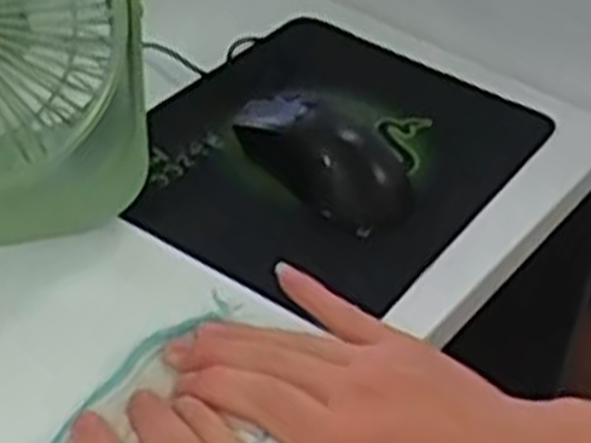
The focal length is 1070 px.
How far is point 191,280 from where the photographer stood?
546mm

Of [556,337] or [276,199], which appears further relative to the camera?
[556,337]

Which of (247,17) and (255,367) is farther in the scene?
(247,17)

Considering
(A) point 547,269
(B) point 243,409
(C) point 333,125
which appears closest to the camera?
(B) point 243,409

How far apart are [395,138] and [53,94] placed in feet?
0.722

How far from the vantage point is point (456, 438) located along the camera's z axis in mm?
460

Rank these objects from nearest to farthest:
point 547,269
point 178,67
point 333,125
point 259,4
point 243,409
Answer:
point 243,409
point 333,125
point 178,67
point 259,4
point 547,269

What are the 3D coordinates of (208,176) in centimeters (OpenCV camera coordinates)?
(-5.1, -2.6, 62.0)

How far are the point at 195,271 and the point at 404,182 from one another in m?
0.130

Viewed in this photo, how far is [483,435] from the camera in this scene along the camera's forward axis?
460 millimetres

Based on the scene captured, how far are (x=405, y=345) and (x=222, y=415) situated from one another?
9.0 cm

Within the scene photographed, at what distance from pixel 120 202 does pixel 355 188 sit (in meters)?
0.128

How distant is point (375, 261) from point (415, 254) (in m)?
0.023

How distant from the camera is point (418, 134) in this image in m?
0.659

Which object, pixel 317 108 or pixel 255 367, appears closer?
pixel 255 367

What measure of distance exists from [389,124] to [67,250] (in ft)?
0.714

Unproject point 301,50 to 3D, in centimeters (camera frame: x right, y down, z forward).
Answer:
(0.4, -11.6, 71.7)

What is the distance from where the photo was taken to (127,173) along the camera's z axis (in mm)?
566

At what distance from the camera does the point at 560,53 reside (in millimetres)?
766

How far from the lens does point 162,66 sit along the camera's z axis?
69.0 centimetres

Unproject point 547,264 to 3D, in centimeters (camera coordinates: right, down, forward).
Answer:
(27.0, 4.6, 113.6)

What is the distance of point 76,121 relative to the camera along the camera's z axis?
21.06 inches

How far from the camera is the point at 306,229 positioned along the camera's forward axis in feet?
1.933
